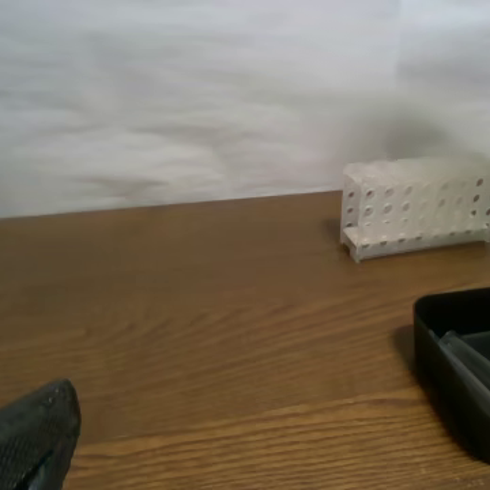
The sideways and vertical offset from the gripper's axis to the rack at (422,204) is 4.7 in to the right and 4.0 in down.
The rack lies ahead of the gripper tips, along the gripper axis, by 15.4 in.
